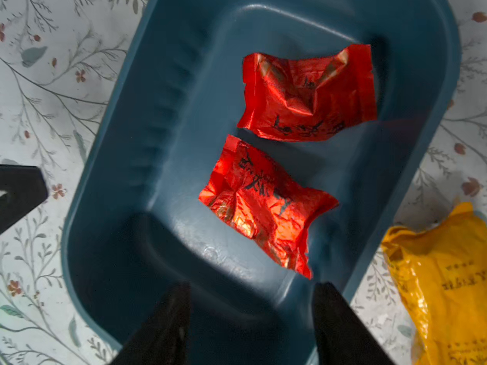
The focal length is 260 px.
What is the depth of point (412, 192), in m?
0.18
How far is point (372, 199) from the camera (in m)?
0.15
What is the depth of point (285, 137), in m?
0.18
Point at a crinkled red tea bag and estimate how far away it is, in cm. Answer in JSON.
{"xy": [310, 98], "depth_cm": 16.3}
